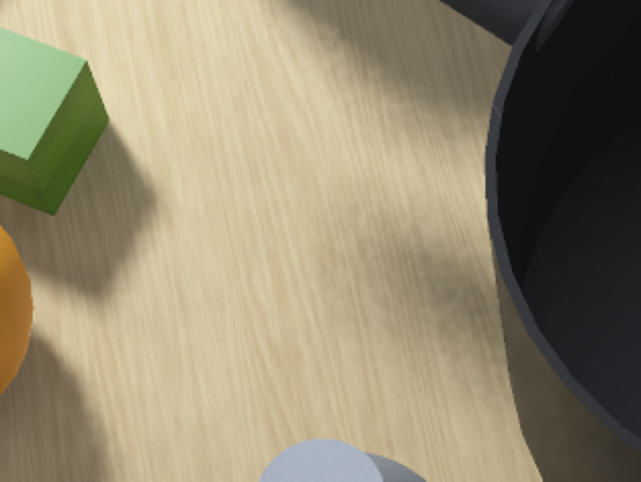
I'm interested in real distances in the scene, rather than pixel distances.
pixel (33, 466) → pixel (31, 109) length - 11.1 cm
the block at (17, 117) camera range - 69.4 cm
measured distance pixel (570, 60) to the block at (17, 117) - 17.6 cm
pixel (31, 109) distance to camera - 69.5 cm
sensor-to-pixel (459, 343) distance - 68.7 cm
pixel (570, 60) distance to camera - 64.1 cm
